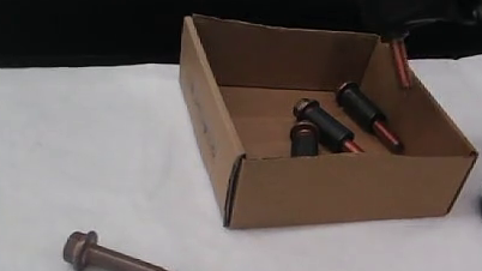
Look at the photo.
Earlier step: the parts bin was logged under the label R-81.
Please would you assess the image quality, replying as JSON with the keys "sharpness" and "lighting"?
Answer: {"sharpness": "slightly soft", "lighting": "adequate"}
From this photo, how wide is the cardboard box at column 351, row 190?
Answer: 167 mm
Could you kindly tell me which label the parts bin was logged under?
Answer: The parts bin was logged under the label R-81.
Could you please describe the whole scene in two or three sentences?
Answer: An open cardboard box sits on a white surface, with several bolts inside it that have dark sleeves and reddish shafts. Another bolt lies on the surface outside the box, near the bottom left of the photo. A dark object with a reddish rod below it reaches in at the top right, and the background is black.
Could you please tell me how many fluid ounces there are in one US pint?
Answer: 16 US fluid ounces
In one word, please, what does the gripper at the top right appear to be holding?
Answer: Bolt
